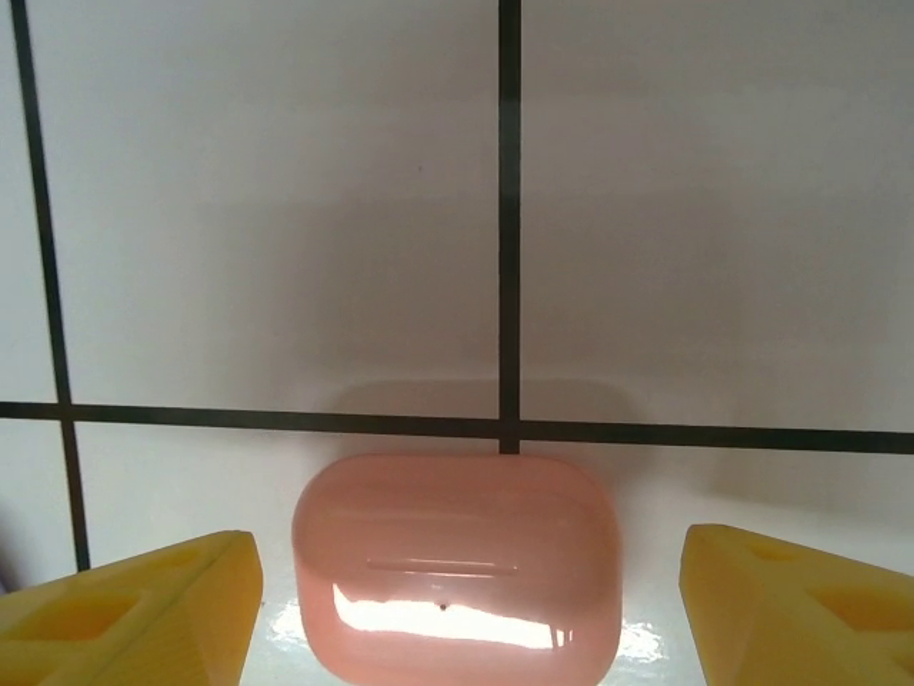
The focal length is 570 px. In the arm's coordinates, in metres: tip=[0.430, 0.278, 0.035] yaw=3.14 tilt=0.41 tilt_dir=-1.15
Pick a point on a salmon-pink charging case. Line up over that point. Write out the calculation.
Salmon-pink charging case: pixel (449, 570)
Going straight down, the gripper lands at: (469, 557)
Error right in the picture ≈ -0.003 m
Error up in the picture ≈ -0.002 m
Picture right, in the arm's axes = (cos(yaw), sin(yaw)) = (cos(3.14), sin(3.14)) = (-1.000, 0.002)
Picture up, in the arm's axes = (-sin(yaw), cos(yaw)) = (-0.002, -1.000)
Move = error right · picture right + error up · picture up = -0.003 · (-1.000, 0.002) + (-0.002) · (-0.002, -1.000) = (0.003, 0.002) m
Goal = tip + move = (0.430, 0.278) + (0.003, 0.002) = (0.433, 0.280) m
Length of the move = √(0.003² + 0.002²) = 0.004 m
Lined up already (within 0.02 m)? 0.004 < 0.02, so yes
